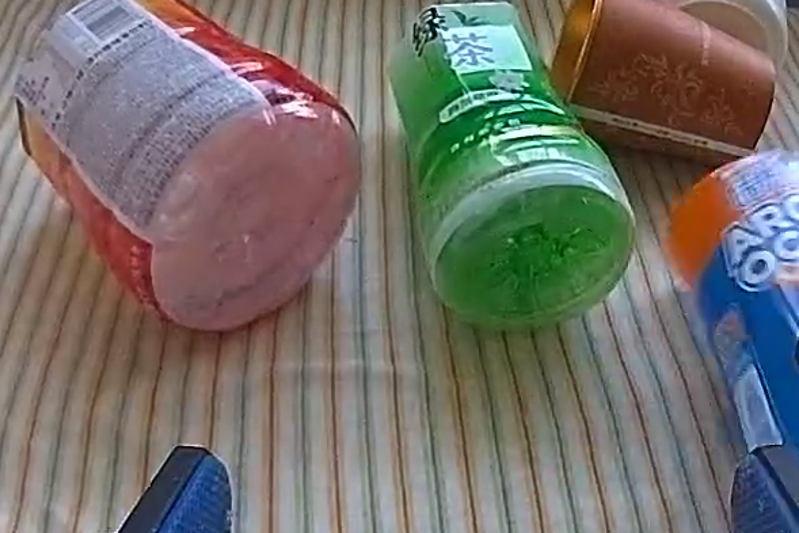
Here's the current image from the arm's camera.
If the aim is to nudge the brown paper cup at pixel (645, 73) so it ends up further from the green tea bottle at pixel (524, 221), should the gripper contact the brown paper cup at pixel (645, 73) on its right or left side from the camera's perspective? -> left
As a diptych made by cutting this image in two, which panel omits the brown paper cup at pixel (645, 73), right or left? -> left
